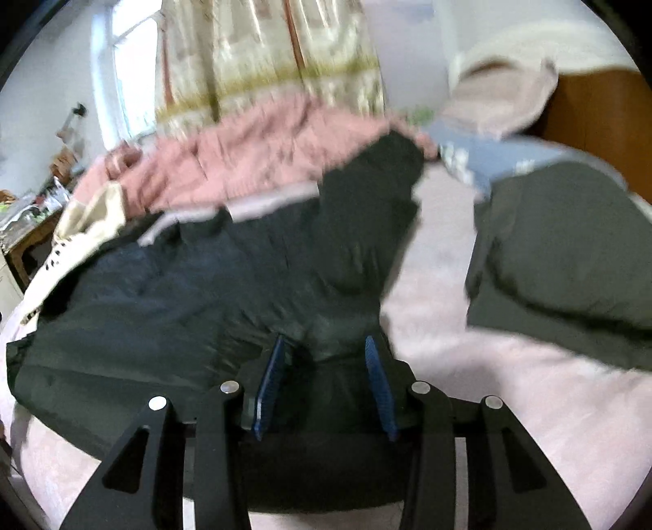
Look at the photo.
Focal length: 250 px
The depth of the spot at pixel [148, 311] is 21.3 cm.
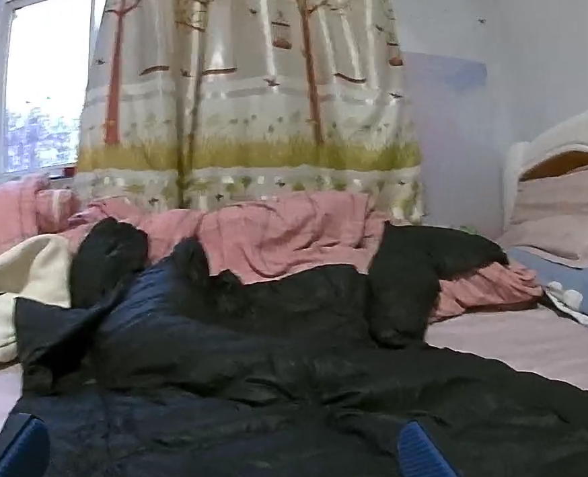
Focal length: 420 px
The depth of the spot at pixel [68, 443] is 23.6 cm.
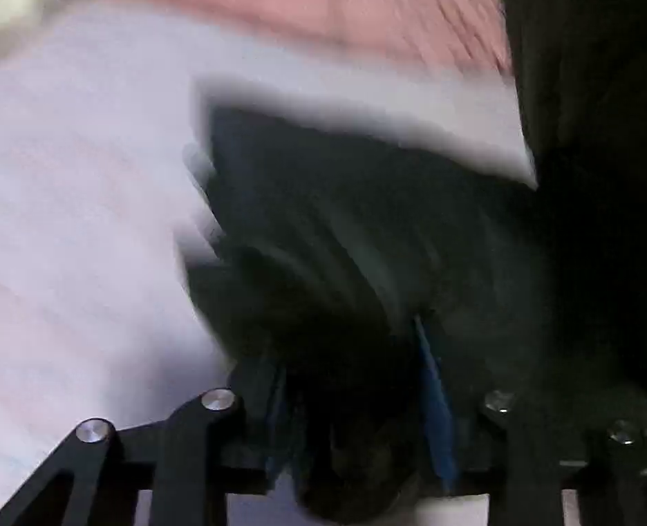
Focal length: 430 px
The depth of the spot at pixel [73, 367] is 16.3 cm.
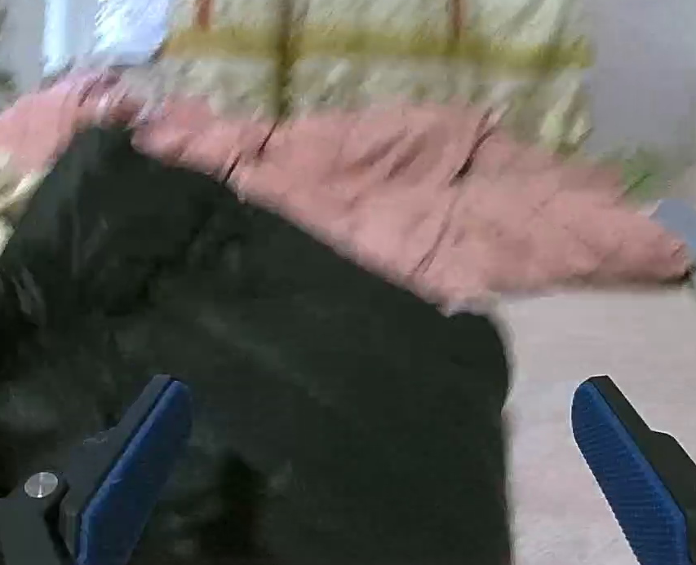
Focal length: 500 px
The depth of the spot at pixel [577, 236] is 60.8 cm.
